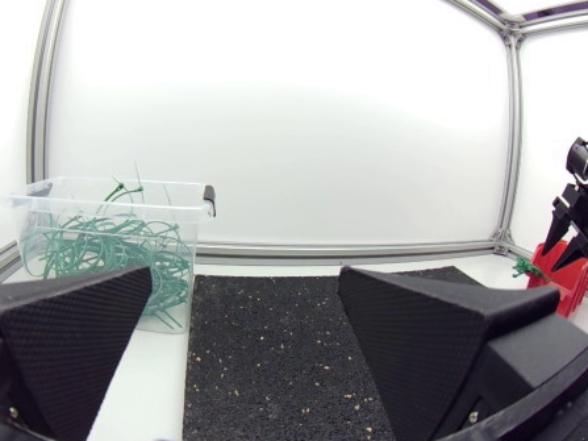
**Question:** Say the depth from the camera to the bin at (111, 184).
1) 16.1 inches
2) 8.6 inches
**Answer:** 1

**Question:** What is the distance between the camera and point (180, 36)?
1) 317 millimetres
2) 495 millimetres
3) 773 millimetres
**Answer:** 2

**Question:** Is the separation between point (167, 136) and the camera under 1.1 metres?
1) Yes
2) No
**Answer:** 1

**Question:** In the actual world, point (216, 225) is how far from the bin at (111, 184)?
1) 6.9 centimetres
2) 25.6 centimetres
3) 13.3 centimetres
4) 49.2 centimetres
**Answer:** 2

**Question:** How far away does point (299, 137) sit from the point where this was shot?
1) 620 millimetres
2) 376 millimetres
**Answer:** 1

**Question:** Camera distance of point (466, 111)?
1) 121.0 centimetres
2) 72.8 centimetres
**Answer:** 2

